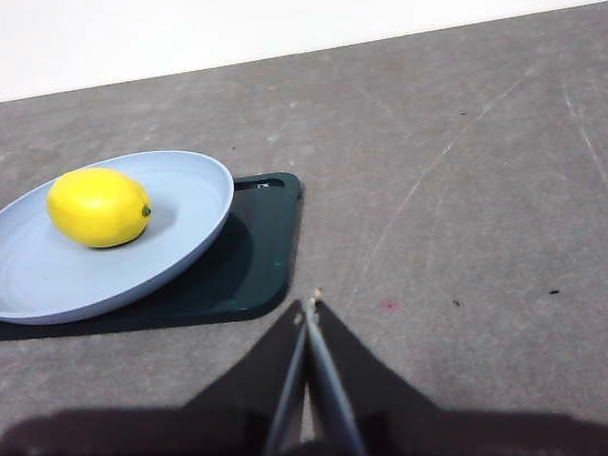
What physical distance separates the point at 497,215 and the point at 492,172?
5.8 centimetres

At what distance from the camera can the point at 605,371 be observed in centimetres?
23.3

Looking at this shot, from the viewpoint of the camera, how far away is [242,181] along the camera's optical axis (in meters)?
0.42

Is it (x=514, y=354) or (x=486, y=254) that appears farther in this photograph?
(x=486, y=254)

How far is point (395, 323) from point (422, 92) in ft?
1.09

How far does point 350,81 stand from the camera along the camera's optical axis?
0.60 m

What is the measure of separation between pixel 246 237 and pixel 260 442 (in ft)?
0.97

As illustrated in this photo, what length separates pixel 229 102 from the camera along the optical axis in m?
0.61

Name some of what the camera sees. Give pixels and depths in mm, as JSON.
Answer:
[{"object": "black tray", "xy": [255, 252], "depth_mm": 345}, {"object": "plate", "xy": [44, 277], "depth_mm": 356}, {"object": "lemon", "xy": [100, 206], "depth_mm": 340}]

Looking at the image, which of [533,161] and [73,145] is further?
[73,145]

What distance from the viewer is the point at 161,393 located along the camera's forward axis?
0.27m

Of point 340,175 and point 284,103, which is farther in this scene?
point 284,103

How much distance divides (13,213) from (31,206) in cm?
1.4

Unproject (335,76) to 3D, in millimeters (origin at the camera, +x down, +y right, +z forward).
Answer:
(-191, 40, 623)

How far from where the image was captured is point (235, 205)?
40.1 centimetres

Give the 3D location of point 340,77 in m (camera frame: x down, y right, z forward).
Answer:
(-0.188, 0.045, 0.616)

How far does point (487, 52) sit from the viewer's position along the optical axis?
59.3 cm

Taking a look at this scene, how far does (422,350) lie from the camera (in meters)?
0.26
